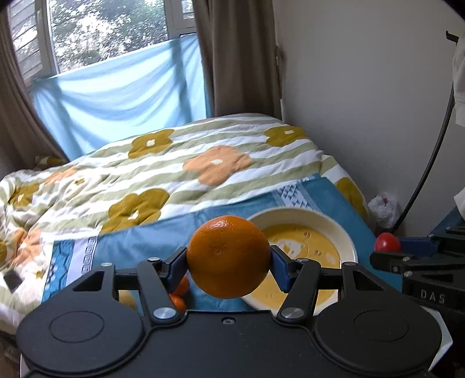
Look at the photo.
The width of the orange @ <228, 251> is 5.1 cm.
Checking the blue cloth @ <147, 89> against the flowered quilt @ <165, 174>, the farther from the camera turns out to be the blue cloth.
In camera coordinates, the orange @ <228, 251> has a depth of 12.1 cm.
